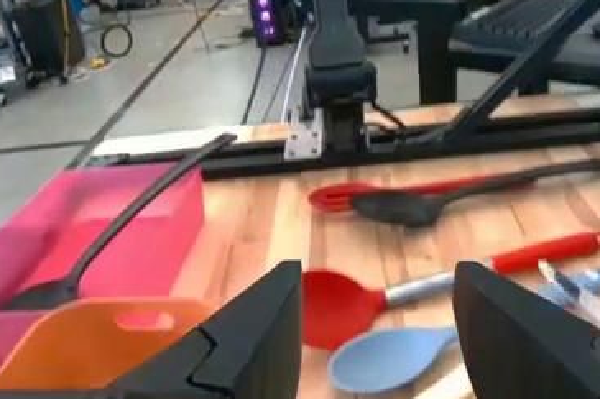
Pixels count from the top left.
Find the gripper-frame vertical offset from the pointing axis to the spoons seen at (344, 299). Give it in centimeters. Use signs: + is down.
19.0
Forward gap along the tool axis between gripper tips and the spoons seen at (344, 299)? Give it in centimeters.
30.4
